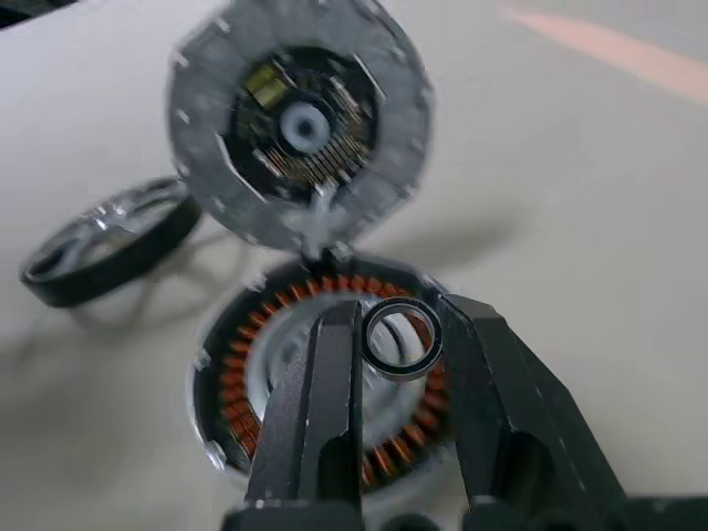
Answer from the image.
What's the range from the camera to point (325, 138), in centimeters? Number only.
15.9
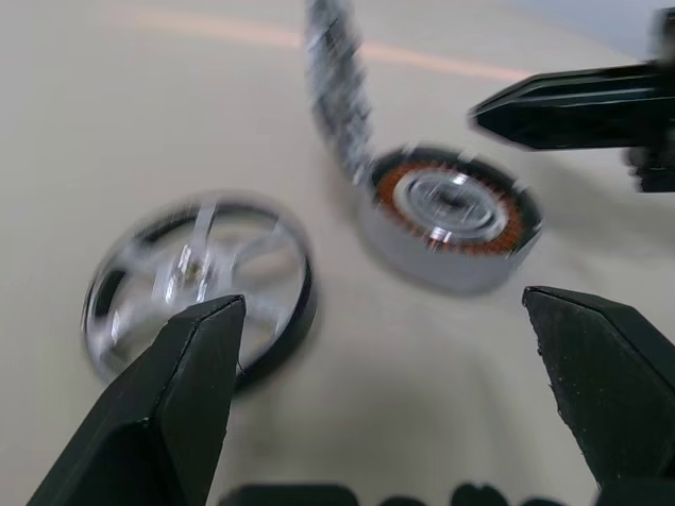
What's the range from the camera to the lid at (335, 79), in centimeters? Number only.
16.5
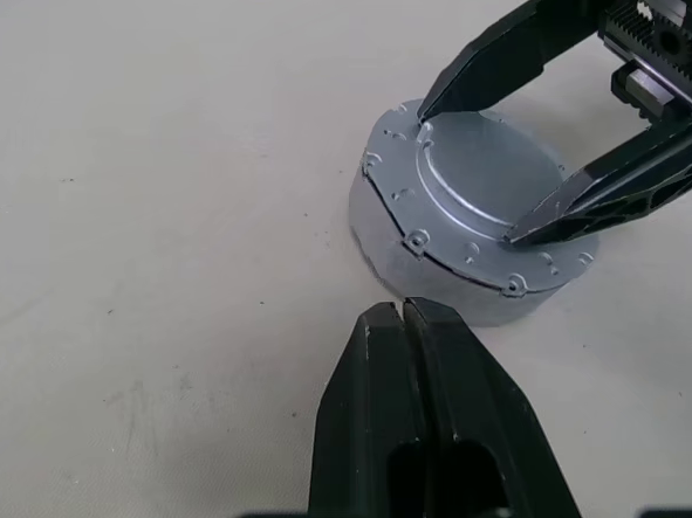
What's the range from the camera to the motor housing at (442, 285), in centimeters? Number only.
14.8
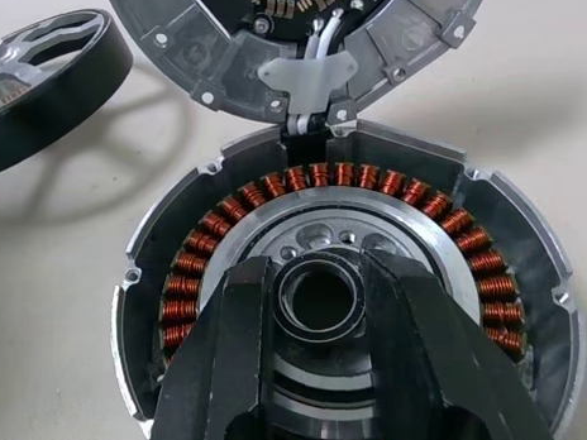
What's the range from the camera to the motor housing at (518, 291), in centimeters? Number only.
11.0
